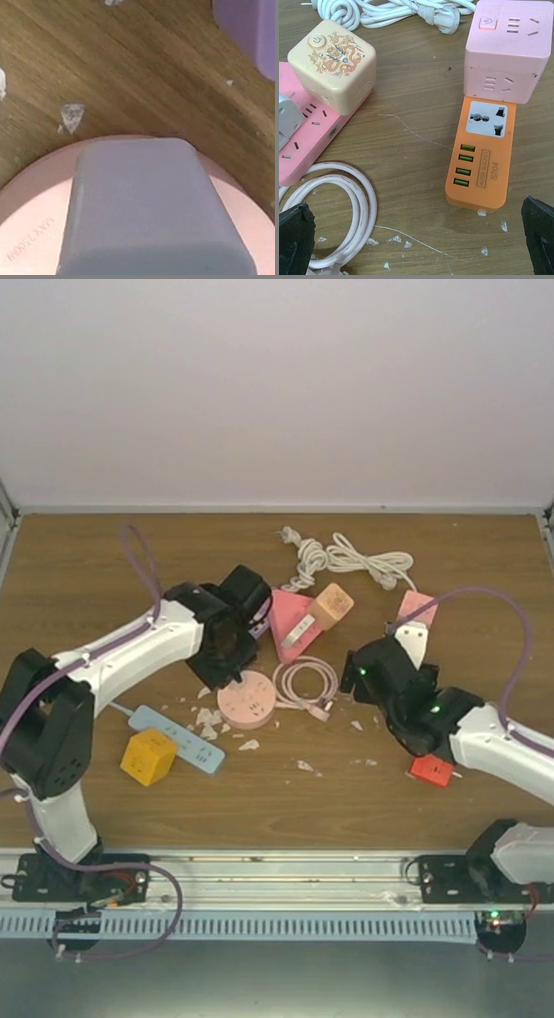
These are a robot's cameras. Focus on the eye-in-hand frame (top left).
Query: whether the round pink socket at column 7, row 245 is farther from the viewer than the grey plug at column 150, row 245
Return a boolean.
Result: true
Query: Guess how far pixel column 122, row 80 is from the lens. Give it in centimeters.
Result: That's 15.7 cm.
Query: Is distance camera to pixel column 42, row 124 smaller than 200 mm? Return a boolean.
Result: true
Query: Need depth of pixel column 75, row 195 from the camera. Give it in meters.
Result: 0.091 m.
